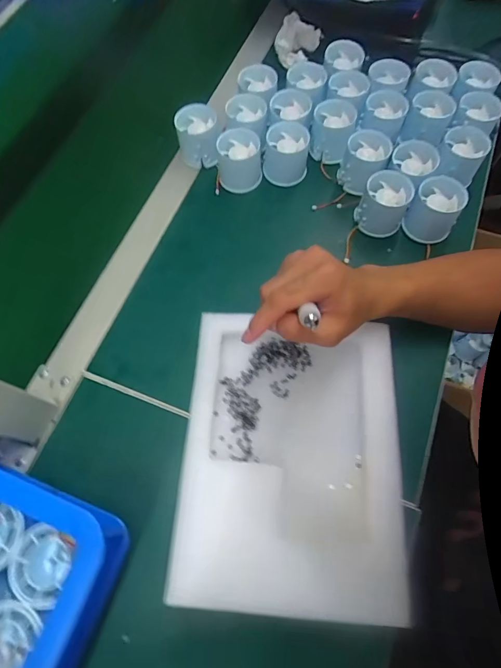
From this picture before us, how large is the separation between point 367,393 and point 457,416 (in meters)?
0.25

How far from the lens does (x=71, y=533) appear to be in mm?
269

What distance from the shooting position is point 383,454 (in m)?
0.35

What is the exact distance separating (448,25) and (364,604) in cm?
71.8

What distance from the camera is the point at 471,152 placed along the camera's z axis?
439 mm

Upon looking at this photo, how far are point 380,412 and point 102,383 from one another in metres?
0.28

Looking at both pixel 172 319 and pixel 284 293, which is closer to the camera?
pixel 284 293

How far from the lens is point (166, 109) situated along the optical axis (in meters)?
1.11

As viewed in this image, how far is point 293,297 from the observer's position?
287 mm

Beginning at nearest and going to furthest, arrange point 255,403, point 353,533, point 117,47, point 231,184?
point 353,533 → point 255,403 → point 231,184 → point 117,47

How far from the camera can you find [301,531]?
32.0 cm

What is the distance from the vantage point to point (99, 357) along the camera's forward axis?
0.41 m

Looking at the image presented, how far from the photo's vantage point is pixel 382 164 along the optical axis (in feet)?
1.42

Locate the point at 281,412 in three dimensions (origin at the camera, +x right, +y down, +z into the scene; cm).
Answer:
(2.9, 7.5, 36.9)

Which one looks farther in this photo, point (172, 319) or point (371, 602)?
point (172, 319)

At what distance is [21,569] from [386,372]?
34.0 cm

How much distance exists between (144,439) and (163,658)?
7.24 inches

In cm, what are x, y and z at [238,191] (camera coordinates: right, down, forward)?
(-1.5, -17.7, 48.1)

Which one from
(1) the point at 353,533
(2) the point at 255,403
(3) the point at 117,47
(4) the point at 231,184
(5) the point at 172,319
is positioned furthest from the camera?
(3) the point at 117,47

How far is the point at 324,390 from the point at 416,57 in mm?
495

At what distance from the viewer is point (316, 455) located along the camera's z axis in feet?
1.16

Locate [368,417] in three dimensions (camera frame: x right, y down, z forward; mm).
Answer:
(110, 78, 361)

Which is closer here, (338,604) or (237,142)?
(338,604)
